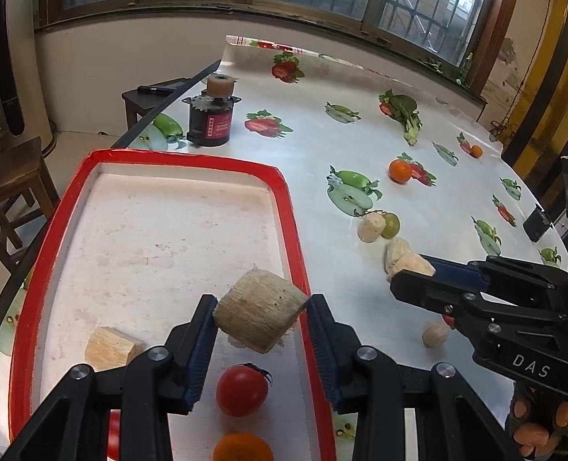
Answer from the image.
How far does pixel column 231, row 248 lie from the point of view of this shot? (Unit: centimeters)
23.6

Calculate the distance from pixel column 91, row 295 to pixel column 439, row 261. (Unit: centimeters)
25.3

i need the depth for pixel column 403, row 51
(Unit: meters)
1.100

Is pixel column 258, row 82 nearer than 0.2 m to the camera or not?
No.

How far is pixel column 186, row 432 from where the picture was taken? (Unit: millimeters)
131

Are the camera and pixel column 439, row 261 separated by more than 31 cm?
No.

